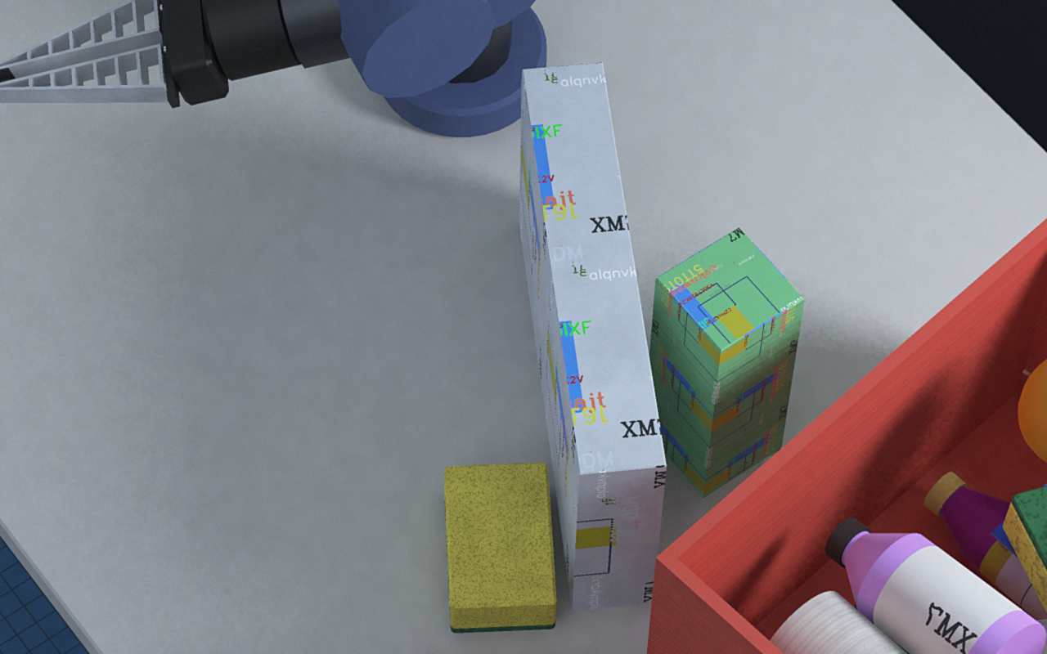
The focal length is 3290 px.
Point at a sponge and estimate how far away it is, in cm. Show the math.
Pixel: (500, 548)
Endpoints: (496, 464), (504, 630)
Apparent span = sqrt((504 - 496)**2 + (630 - 464)**2) = 166 px
Real span ~ 11.5 cm
Distance from the camera = focal length * real span / apparent span = 3290 * 11.5 / 166 = 227.9 cm
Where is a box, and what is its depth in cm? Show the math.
Pixel: (590, 338)
Endpoints: (554, 66), (628, 604)
Apparent span = sqrt((628 - 554)**2 + (604 - 66)**2) = 543 px
Real span ~ 37.0 cm
Distance from the camera = focal length * real span / apparent span = 3290 * 37.0 / 543 = 224.2 cm
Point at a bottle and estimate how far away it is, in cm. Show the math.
Pixel: (928, 596)
Endpoints: (898, 644), (958, 563)
Apparent span = sqrt((958 - 898)**2 + (644 - 563)**2) = 101 px
Real span ~ 6.3 cm
Distance from the camera = focal length * real span / apparent span = 3290 * 6.3 / 101 = 205.2 cm
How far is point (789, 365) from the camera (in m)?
2.208
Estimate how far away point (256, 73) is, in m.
2.196
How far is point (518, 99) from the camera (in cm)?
242.9
